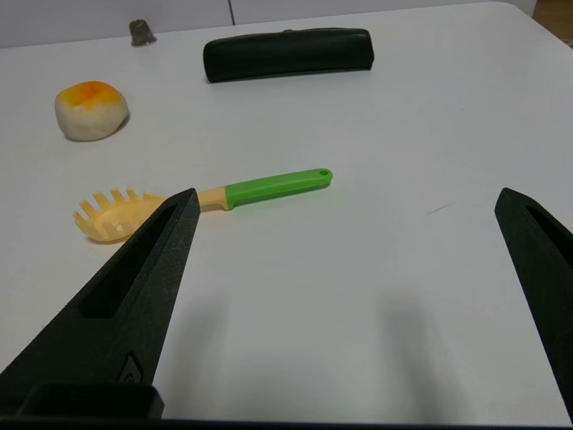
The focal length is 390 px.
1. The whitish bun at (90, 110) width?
6.6 centimeters.
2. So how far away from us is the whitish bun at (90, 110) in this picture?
37.0 centimeters.
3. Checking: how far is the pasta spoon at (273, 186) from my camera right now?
29.8 centimeters.
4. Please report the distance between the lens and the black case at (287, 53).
43.3 centimeters.
